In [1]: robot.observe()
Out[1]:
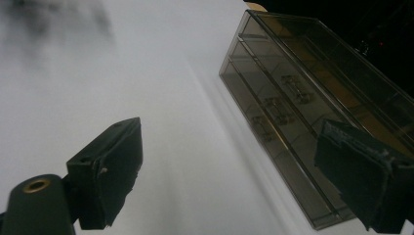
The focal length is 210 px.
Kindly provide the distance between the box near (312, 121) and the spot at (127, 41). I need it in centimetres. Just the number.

27.6

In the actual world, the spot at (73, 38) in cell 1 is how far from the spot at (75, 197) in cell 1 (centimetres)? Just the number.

30.2

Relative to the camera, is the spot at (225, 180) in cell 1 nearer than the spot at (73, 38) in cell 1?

yes

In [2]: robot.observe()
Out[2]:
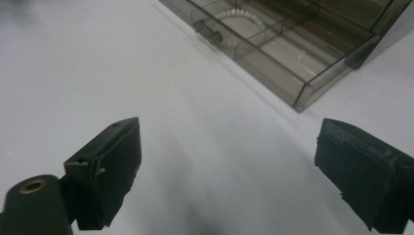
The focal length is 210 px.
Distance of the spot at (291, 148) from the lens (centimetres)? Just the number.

15.5

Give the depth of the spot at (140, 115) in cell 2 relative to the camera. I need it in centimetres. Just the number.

17.2

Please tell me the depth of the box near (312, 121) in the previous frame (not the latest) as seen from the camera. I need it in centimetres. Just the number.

20.0

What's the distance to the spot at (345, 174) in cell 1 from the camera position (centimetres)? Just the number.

7.7

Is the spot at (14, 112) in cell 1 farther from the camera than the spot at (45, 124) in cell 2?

yes

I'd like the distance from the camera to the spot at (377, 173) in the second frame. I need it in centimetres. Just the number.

6.4

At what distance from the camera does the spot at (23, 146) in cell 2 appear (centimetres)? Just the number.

15.7

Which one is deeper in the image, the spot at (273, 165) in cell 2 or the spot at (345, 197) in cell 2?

spot at (273, 165) in cell 2

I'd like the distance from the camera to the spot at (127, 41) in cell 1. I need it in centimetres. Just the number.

31.9

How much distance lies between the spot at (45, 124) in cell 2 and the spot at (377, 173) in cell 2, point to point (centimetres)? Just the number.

20.9

